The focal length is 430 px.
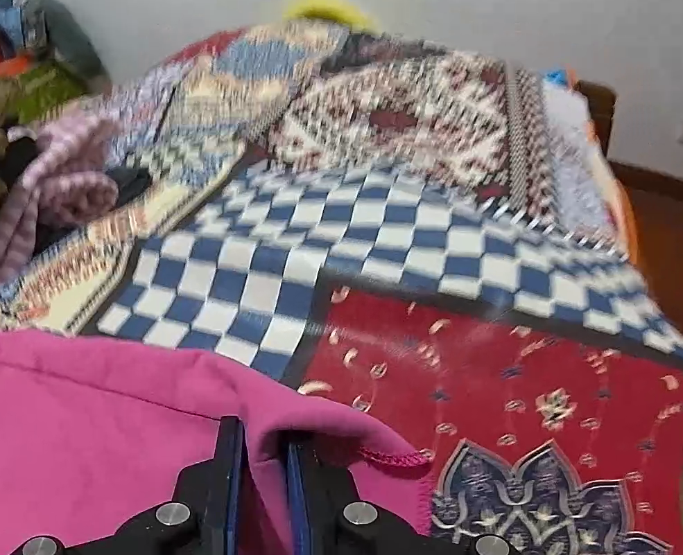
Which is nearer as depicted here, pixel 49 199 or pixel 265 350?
pixel 265 350

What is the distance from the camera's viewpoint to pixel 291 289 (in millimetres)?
174

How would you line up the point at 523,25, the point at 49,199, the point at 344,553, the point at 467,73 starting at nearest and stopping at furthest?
the point at 344,553
the point at 49,199
the point at 467,73
the point at 523,25

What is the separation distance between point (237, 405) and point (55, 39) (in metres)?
1.712

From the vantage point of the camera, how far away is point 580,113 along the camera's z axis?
1.081 feet

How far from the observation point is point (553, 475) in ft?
0.402

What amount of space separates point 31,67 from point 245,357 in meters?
1.680

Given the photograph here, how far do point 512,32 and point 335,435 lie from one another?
4.410 feet

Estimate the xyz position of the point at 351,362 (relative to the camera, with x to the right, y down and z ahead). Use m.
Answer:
(0.004, 0.030, 0.152)

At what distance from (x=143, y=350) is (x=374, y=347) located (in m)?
0.084

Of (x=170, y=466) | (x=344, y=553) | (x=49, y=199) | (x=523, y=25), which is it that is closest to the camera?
(x=344, y=553)

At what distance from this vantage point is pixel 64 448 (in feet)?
0.378

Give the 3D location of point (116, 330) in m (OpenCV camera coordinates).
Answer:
(-0.095, 0.021, 0.163)

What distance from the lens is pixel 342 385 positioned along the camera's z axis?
0.147 m

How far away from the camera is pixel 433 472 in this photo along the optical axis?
0.414 ft

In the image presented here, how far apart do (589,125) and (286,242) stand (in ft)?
1.051

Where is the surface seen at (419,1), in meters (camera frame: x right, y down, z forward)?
(0.270, -0.819, 1.067)

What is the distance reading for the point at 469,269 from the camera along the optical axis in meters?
0.171

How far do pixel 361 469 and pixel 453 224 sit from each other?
11.9 cm

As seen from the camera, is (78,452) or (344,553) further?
(78,452)

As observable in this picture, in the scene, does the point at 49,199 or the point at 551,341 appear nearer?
the point at 551,341

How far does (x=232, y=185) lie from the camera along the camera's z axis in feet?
0.836

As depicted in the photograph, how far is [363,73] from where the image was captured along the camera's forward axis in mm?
349
